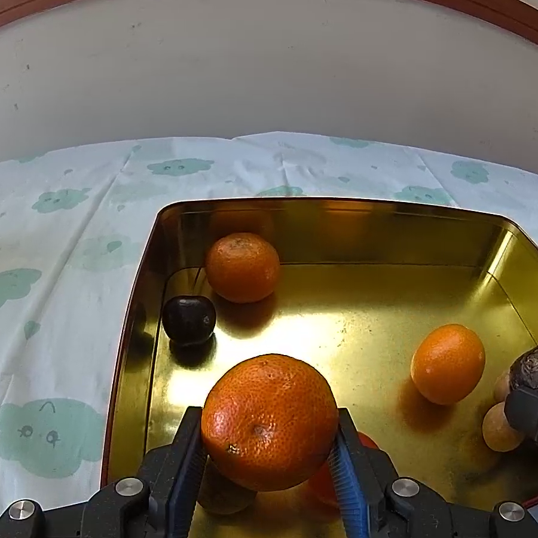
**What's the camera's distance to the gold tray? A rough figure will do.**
Approx. 9 inches.

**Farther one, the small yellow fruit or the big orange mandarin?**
The small yellow fruit.

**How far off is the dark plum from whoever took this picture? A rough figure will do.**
Approx. 7 inches.

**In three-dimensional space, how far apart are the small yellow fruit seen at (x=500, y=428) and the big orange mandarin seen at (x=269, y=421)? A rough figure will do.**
Approx. 5 inches.

